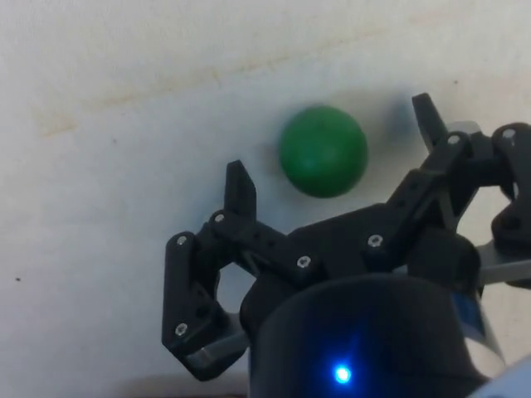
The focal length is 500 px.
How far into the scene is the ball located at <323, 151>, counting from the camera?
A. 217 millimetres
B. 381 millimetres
A.
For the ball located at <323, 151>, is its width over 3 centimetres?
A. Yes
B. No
A.
